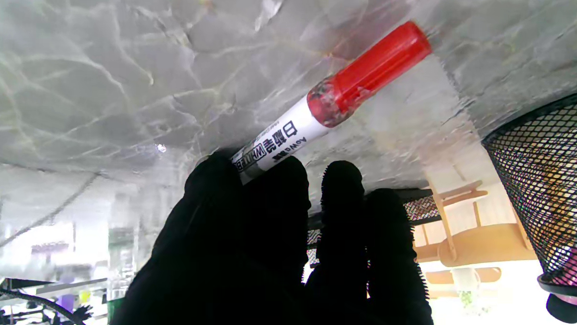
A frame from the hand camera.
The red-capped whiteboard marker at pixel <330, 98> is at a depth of 7.3 cm.
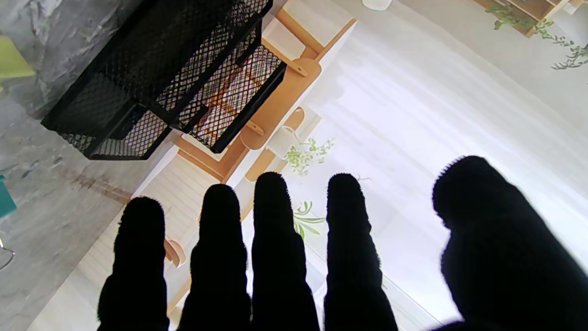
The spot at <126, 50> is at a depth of 20.6 cm.
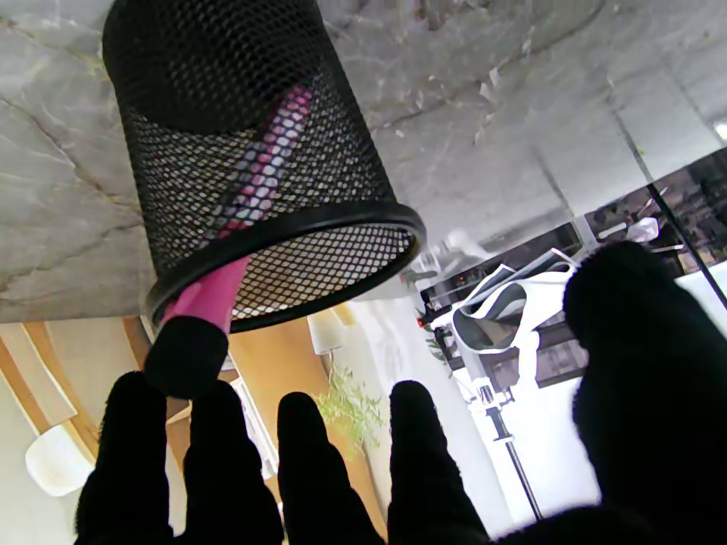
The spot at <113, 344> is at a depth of 36.3 cm.
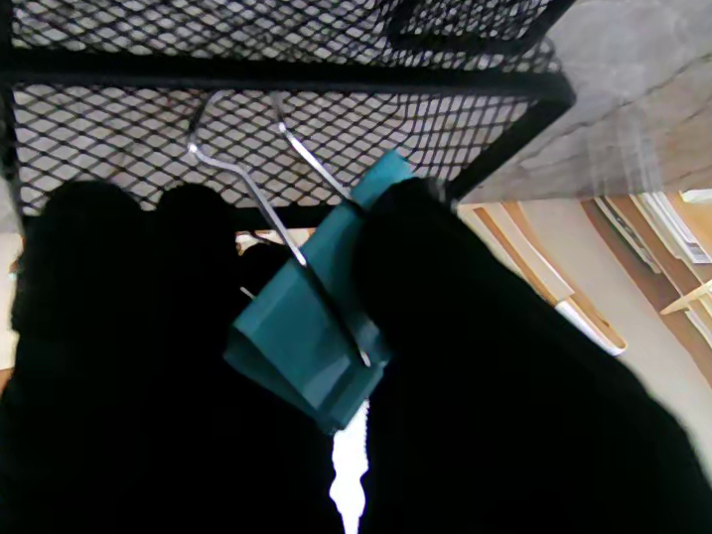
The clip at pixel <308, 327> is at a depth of 9.6 cm.
